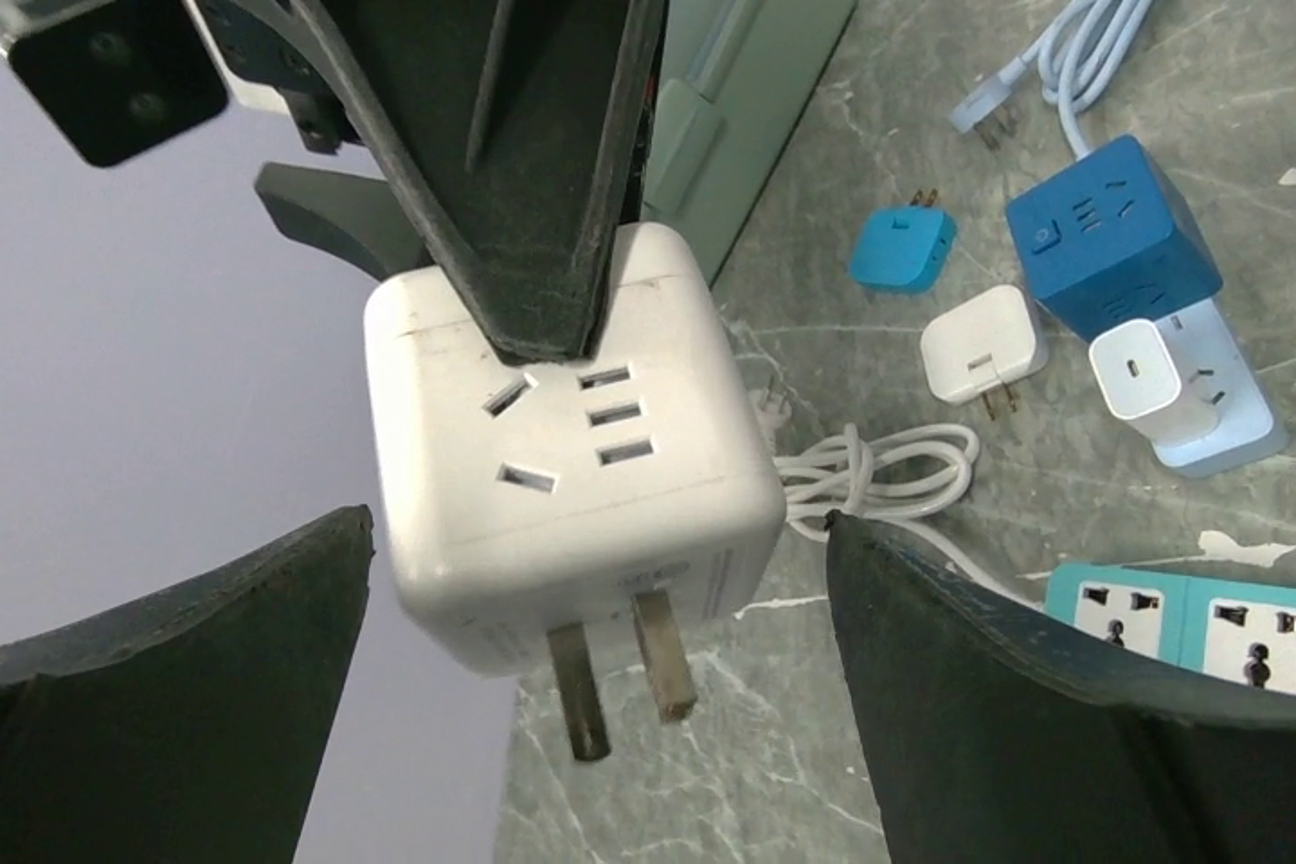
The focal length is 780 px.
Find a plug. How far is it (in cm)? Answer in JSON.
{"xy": [981, 341], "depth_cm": 44.3}
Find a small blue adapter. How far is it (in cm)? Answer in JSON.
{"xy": [1109, 243], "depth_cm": 32.7}
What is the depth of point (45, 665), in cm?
7.6
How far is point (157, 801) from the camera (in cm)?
8.3
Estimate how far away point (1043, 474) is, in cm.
40.7
